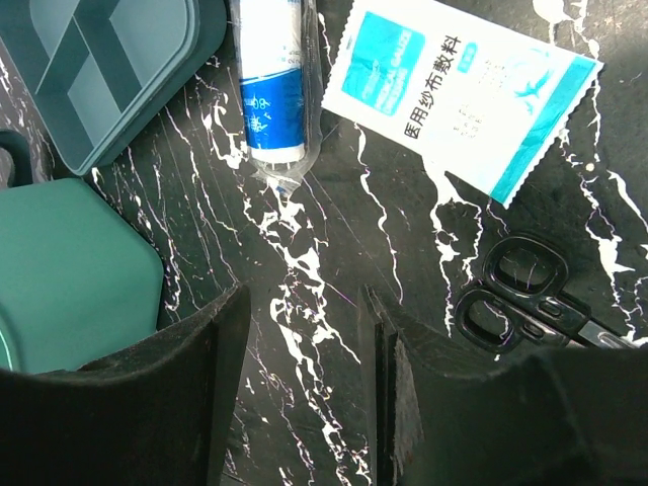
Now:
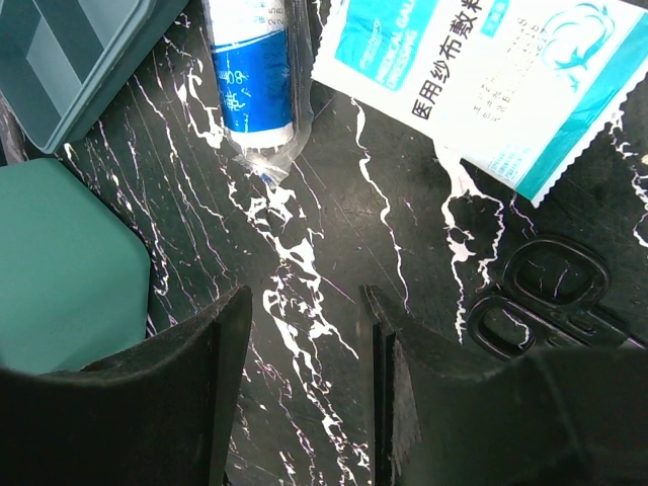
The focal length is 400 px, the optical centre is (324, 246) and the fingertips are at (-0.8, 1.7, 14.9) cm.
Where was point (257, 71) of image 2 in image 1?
[277, 99]
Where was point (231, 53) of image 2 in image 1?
[257, 84]
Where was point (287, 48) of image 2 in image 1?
[302, 82]
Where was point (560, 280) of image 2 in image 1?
[531, 273]
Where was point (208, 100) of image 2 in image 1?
[230, 127]
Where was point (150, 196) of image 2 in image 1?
[169, 215]
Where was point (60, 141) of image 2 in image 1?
[93, 163]
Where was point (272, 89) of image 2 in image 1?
[289, 114]
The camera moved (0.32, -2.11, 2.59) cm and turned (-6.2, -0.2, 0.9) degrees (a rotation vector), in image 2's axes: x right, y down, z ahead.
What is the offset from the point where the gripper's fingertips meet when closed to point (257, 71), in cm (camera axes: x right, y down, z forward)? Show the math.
Match in image 1: (277, 99)
Lens distortion: small
Without the rotation = (277, 99) rotated by (6.2, 0.2, -0.9) degrees = (273, 49)
Parallax in y = 49 − 71 = -22 px
Pixels from centre = 49 − 246 = -197 px
Depth = (focal length × move down − pixels from centre × move ahead) ÷ parallax = (400 × (-2.11) − (-197) × 2.59) ÷ (-22) = (-844 − (-510.23)) ÷ (-22) = -333.77 ÷ (-22) = 15.2 cm
Right of the camera = (x − centre x) × depth ÷ focal length = (257 − 324) × 15.2 ÷ 400 = -2.5 cm
Down from the camera = (y − centre y) × depth ÷ focal length = (71 − 246) × 15.2 ÷ 400 = -6.7 cm
From the fingertips = (right, down, depth) − fingertips = (-2.5, -6.7, 15.2) − (-0.8, 1.7, 14.9) = (-1.7, -8.4, 0.3) cm
Would closing now pinch that exact spot? no
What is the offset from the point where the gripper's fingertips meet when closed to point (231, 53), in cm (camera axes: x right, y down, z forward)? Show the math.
Match in image 1: (257, 84)
Lens distortion: small
Without the rotation = (257, 84) rotated by (6.2, 0.2, -0.9) degrees = (252, 32)
Parallax in x = 252 − 231 = 21 px
Pixels from centre = 252 − 324 = -72 px
Depth = (focal length × move right − pixels from centre × move ahead) ÷ parallax = (400 × 0.32 − (-72) × 2.59) ÷ 21 = (128 − (-186.48)) ÷ 21 = 314.48 ÷ 21 = 15.0 cm
Right of the camera = (x − centre x) × depth ÷ focal length = (231 − 324) × 15.0 ÷ 400 = -3.5 cm
Down from the camera = (y − centre y) × depth ÷ focal length = (53 − 246) × 15.0 ÷ 400 = -7.2 cm
From the fingertips = (right, down, depth) − fingertips = (-3.5, -7.2, 15.0) − (-0.8, 1.7, 14.9) = (-2.7, -8.9, 0.1) cm
Would closing now pinch that exact spot? no
